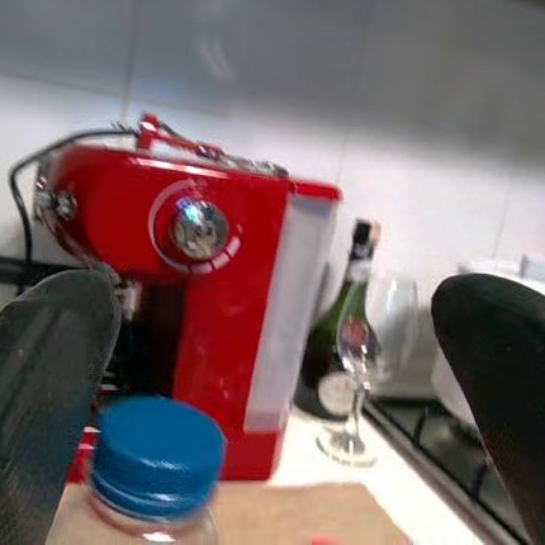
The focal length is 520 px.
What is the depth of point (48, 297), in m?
0.079
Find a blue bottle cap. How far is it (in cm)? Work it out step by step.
Location: (152, 441)
Endpoints: (95, 450), (220, 469)
Apparent span = sqrt((220 - 95)**2 + (469 - 450)**2) = 126 px
Real span ~ 2.9 cm
Distance from the camera = focal length * real span / apparent span = 520 * 2.9 / 126 = 12.0 cm
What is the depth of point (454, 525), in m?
0.459
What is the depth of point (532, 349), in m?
0.071
